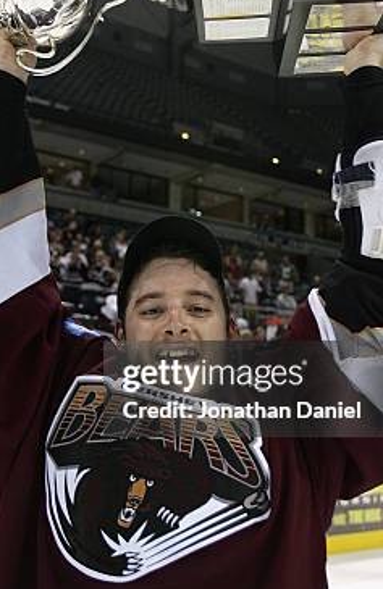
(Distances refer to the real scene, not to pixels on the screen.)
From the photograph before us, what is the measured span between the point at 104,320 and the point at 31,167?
22.1ft

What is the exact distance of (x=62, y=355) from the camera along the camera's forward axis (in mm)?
1055

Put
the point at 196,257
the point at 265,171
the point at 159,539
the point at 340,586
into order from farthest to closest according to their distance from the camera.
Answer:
1. the point at 265,171
2. the point at 340,586
3. the point at 196,257
4. the point at 159,539

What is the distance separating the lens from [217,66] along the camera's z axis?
64.4ft

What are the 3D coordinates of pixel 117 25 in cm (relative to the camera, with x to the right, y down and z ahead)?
(-193, -697, 1802)

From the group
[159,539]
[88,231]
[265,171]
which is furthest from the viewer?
[265,171]

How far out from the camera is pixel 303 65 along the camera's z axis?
117 centimetres

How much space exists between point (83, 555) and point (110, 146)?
51.9 ft

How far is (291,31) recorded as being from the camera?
3.39 ft

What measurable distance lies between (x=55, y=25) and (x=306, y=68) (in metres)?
0.42

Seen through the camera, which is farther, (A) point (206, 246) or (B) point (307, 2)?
(A) point (206, 246)

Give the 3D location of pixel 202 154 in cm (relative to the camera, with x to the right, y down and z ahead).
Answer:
(26, -324, 1632)

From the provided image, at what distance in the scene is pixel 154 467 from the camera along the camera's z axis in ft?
3.14

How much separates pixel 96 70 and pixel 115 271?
7709 millimetres

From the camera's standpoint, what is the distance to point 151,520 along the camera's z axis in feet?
3.06

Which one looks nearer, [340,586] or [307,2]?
[307,2]

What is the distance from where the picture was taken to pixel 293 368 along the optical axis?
40.0 inches

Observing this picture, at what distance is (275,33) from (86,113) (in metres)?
14.0

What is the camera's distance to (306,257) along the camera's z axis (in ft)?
62.3

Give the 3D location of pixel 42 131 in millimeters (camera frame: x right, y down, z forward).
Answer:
(-3233, -3544, 15345)

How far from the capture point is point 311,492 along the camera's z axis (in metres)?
1.01

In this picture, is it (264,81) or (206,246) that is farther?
(264,81)

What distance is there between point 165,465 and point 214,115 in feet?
55.7
